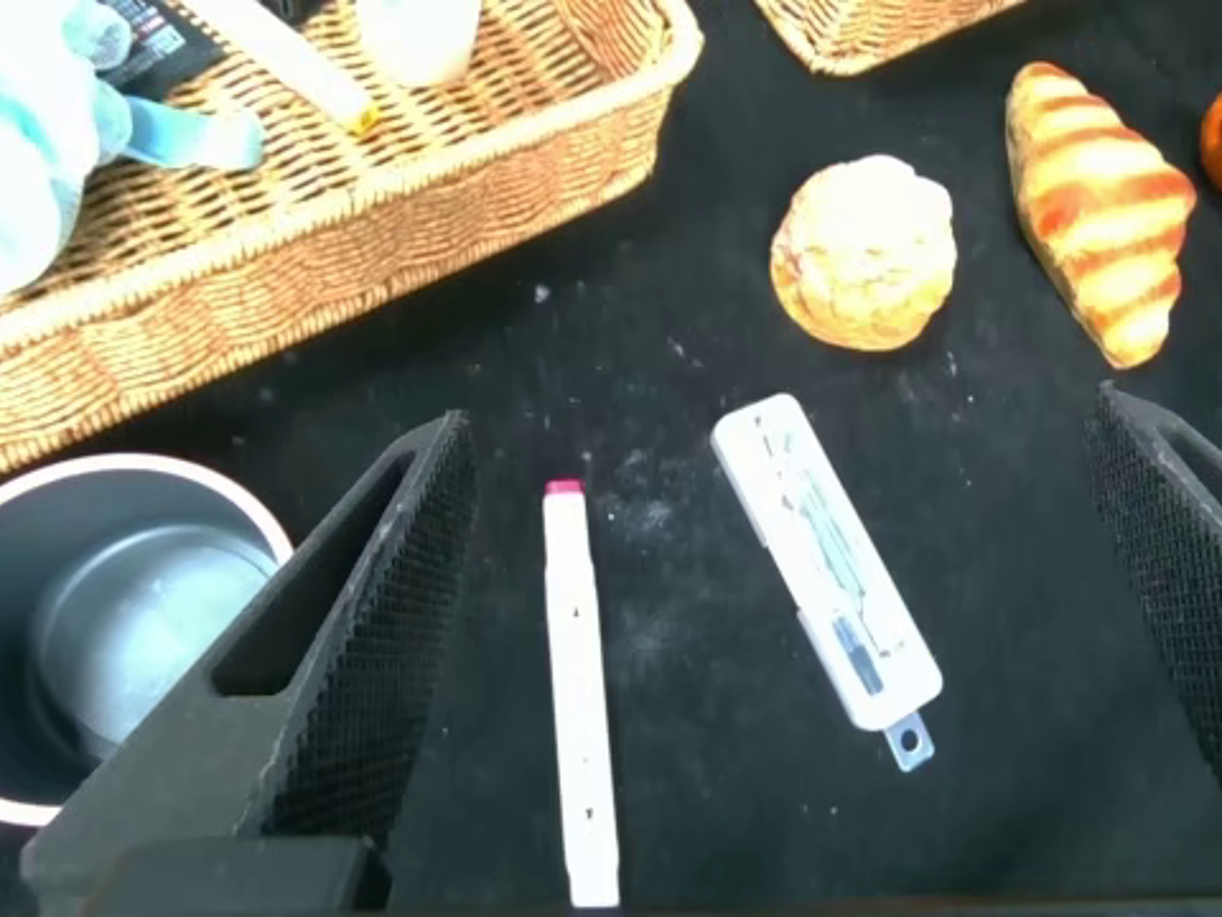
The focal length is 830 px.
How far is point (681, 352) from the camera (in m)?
0.325
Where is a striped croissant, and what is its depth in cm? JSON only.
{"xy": [1103, 199], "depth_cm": 36.3}
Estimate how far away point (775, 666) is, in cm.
29.7
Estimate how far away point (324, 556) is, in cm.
8.9
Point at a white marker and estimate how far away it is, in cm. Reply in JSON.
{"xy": [571, 587], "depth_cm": 27.2}
